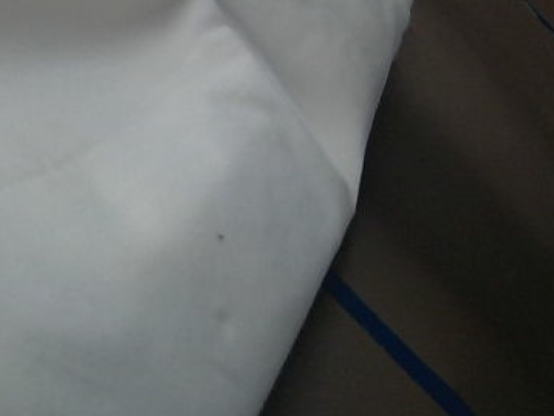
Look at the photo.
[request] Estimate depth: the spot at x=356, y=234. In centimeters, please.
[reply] Approx. 27.8 centimeters
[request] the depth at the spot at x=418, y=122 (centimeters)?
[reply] Approx. 35.4 centimeters
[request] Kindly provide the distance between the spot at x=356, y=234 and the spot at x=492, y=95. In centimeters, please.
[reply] Approx. 19.2 centimeters
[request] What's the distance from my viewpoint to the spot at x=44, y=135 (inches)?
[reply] Approx. 7.3 inches
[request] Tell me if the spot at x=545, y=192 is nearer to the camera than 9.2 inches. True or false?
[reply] False
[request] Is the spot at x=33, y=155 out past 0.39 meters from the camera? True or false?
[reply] False
